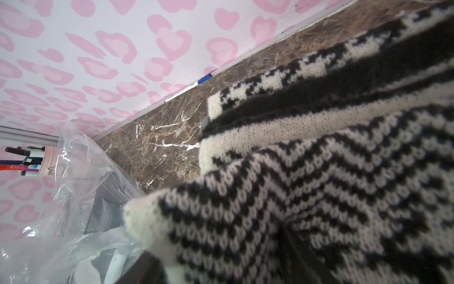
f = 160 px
the knit at (327, 153) z-depth:
8.0 centimetres.
shift to point the jaws at the knit at (327, 153):
Right by 5.1 centimetres; up by 4.8 centimetres.
